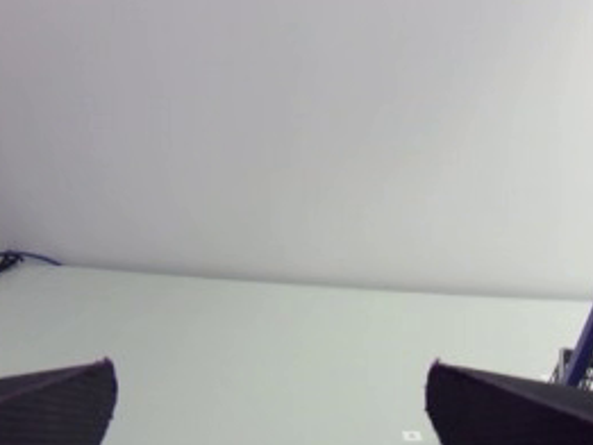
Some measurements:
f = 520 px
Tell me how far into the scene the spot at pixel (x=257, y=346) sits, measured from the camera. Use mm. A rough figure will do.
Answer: 600 millimeters
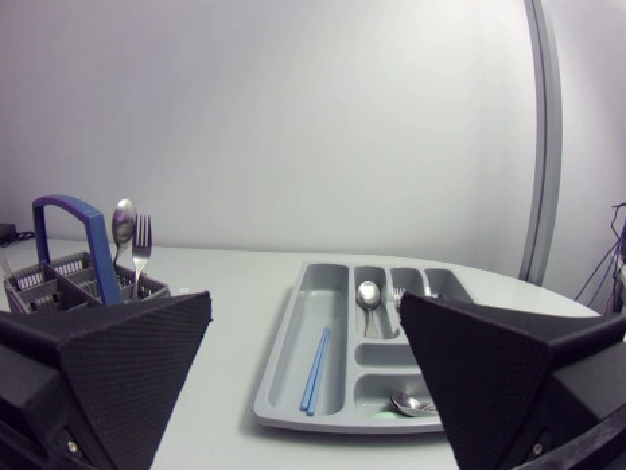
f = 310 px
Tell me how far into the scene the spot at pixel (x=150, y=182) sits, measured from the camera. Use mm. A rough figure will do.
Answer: 766 millimeters
